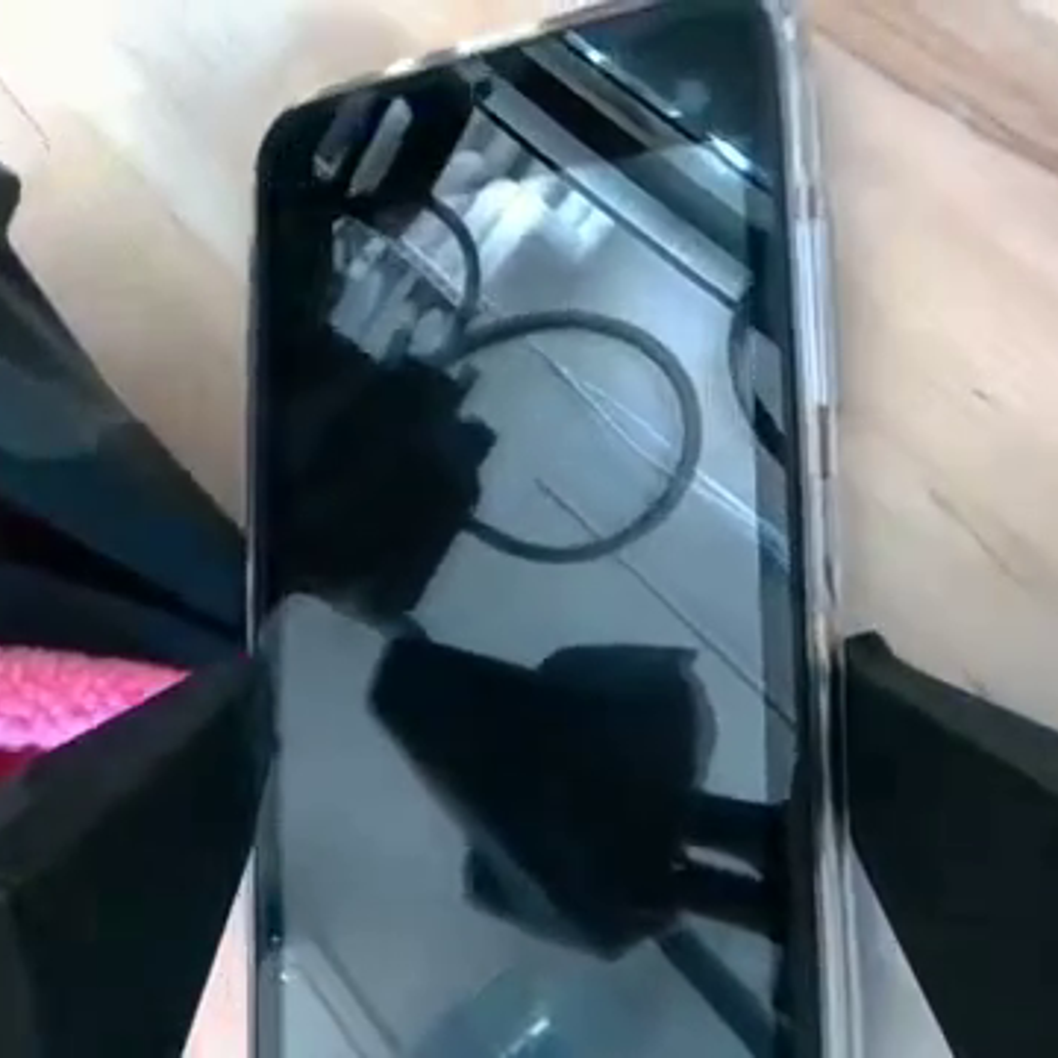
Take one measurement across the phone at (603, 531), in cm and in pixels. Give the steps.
Real size ~ 7.0 cm
Edge pixels: (254, 539), (827, 526)
Size in pixels = sqrt((827 - 254)**2 + (539 - 526)**2) = 573 px
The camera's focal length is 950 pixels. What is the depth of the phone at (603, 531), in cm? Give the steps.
Distance = focal length * real size / size in pixels = 950 * 7.0 / 573 = 11.6 cm
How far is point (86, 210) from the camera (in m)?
0.17
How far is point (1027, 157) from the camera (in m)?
0.10
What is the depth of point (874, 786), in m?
0.10
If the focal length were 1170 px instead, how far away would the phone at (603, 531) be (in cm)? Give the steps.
Distance = focal length * real size / size in pixels = 1170 * 7.0 / 573 = 14.3 cm
